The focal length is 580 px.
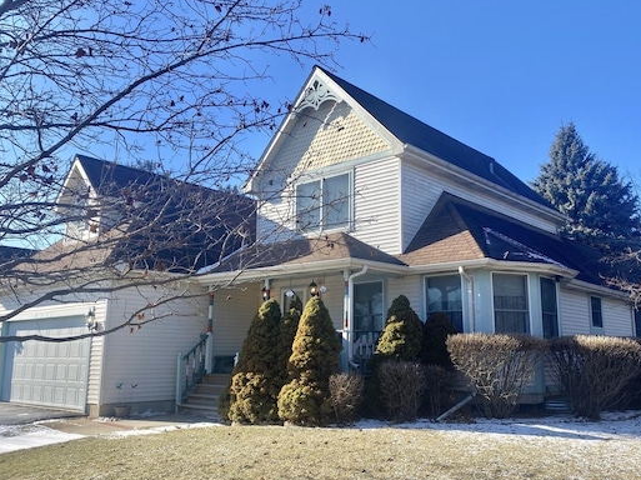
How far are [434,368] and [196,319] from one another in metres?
7.18

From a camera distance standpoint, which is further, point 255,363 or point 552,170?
point 552,170

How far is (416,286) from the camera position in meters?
13.8

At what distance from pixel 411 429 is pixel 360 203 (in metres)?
6.63

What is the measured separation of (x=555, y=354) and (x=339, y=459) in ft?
19.8

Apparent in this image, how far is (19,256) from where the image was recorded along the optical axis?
4.86 meters

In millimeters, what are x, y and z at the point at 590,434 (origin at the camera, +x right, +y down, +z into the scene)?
(4564, 3287, 9541)

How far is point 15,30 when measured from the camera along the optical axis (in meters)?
4.97

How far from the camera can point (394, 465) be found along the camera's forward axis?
7387 millimetres

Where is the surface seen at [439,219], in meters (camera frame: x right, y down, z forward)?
(3.04, -0.53, 14.68)

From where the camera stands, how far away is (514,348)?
1091cm

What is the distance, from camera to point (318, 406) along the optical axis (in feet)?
36.0

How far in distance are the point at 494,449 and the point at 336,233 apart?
25.0 feet

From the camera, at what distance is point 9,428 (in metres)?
12.6

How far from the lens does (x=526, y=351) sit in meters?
11.1

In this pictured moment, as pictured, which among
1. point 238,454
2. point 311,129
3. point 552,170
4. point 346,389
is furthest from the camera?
point 552,170

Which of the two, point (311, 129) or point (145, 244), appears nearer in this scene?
point (145, 244)

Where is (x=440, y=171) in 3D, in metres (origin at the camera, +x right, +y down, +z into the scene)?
(3.25, -1.84, 15.56)

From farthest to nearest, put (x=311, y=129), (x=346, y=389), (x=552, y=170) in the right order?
(x=552, y=170) → (x=311, y=129) → (x=346, y=389)

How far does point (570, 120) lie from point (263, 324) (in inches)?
1141

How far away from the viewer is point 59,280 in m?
4.35

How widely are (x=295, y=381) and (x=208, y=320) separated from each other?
17.1ft

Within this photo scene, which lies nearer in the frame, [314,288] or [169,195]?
[169,195]
